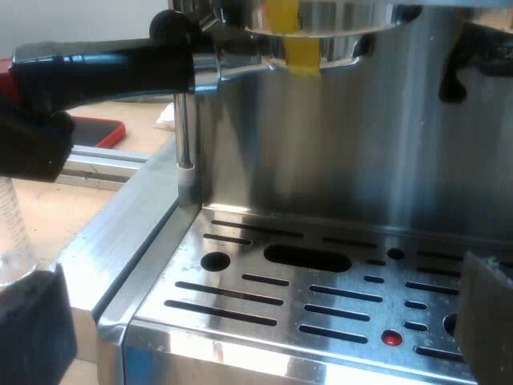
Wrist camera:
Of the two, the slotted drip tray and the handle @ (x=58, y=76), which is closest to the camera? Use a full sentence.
When the slotted drip tray and the handle @ (x=58, y=76) are compared by distance to the camera, the closer is the handle.
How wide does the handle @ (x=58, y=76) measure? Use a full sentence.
The width across the handle @ (x=58, y=76) works out to 2.4 centimeters.
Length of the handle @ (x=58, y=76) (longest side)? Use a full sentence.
End to end, the handle @ (x=58, y=76) spans about 7.1 centimeters.
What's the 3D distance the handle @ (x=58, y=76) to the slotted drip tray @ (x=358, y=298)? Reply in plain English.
Straight-line distance, the handle @ (x=58, y=76) to the slotted drip tray @ (x=358, y=298): 19.2 centimeters.
